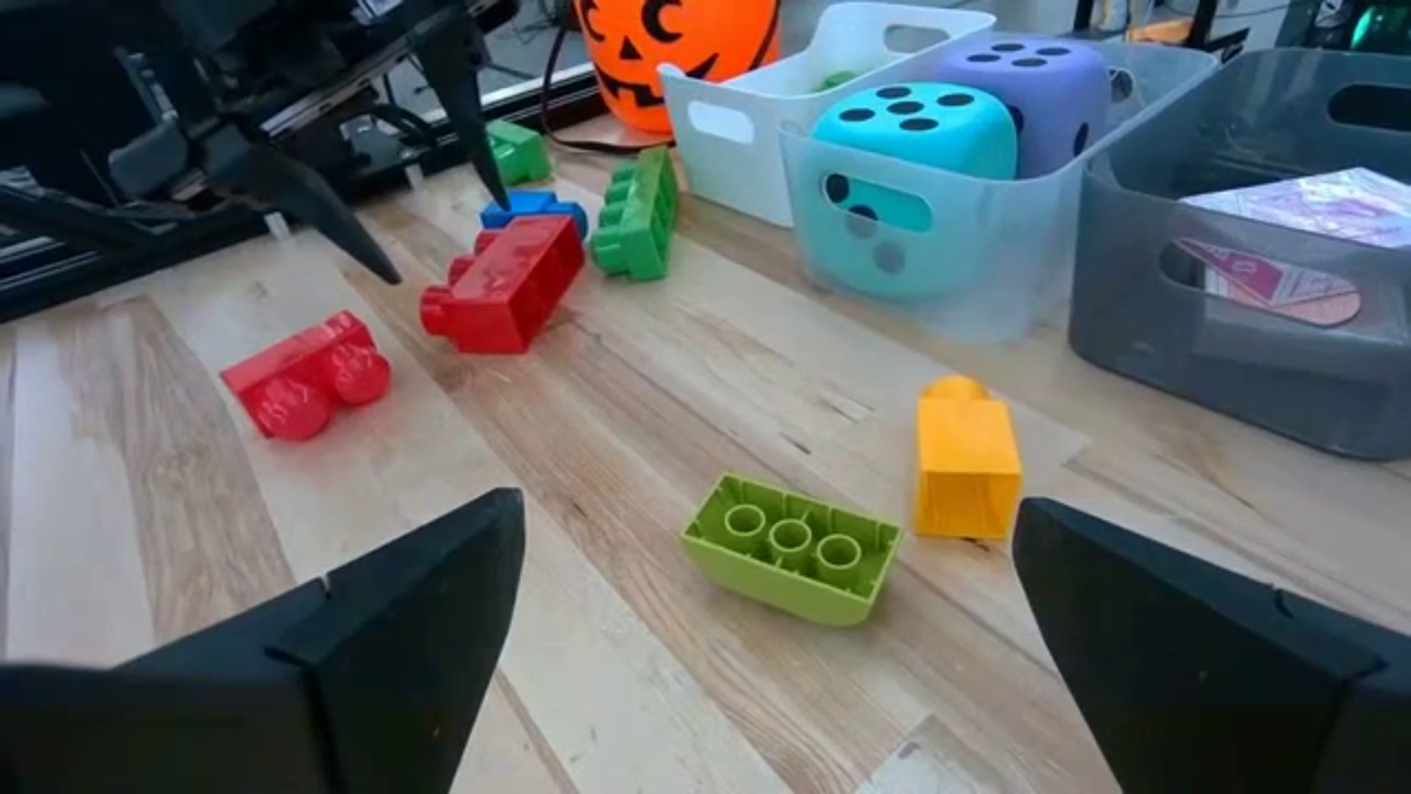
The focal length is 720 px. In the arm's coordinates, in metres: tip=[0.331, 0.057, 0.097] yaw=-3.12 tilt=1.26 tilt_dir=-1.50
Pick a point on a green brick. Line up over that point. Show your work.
Green brick: pixel (636, 215)
Going straight down, the gripper lands: below the picture
Gap right in the picture ≈ -0.067 m
Gap up in the picture ≈ 0.314 m
Picture right, in the arm's axes = (cos(yaw), sin(yaw)) = (cos(-3.12), sin(-3.12)) = (-1.000, -0.022)
Picture up, in the arm's axes = (-sin(yaw), cos(yaw)) = (0.022, -1.000)
Move = gap right × picture right + gap up × picture up = -0.067 × (-1.000, -0.022) + 0.314 × (0.022, -1.000) = (0.074, -0.313) m
Target = tip + move = (0.331, 0.057) + (0.074, -0.313) = (0.405, -0.256) m
Length of the move = √(0.074² + (-0.313)²) = 0.322 m
Lined up to begin with (within 0.02 m)? 0.322 ≥ 0.02, so no
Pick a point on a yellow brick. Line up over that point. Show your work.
Yellow brick: pixel (966, 459)
Going straight down, the gripper lands: below the picture
Gap right in the picture ≈ 0.060 m
Gap up in the picture ≈ 0.098 m
Picture right, in the arm's axes = (cos(yaw), sin(yaw)) = (cos(-3.12), sin(-3.12)) = (-1.000, -0.022)
Picture up, in the arm's axes = (-sin(yaw), cos(yaw)) = (0.022, -1.000)
Move = gap right × picture right + gap up × picture up = 0.060 × (-1.000, -0.022) + 0.098 × (0.022, -1.000) = (-0.058, -0.099) m
Target = tip + move = (0.331, 0.057) + (-0.058, -0.099) = (0.273, -0.042) m
Length of the move = √((-0.058)² + (-0.099)²) = 0.115 m
Lined up to begin with (within 0.02 m)? 0.115 ≥ 0.02, so no
